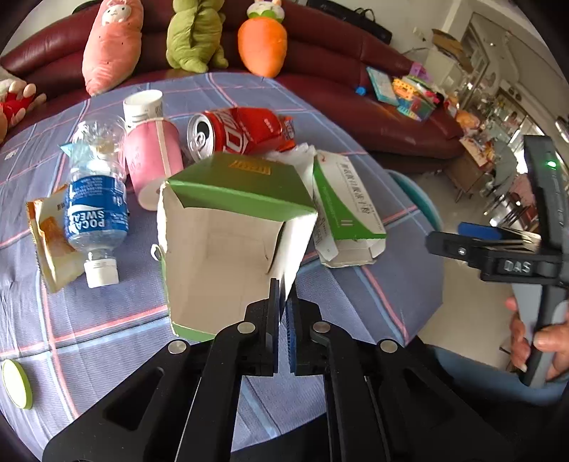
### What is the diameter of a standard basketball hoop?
18 inches (about 46 cm)

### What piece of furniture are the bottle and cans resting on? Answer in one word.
Table

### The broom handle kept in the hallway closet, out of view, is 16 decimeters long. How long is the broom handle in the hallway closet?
The broom handle is 16 decimeters long.

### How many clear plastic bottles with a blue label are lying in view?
There is one clear plastic bottle with a blue label.

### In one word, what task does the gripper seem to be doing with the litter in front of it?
Cleaning

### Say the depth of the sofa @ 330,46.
~93.1cm

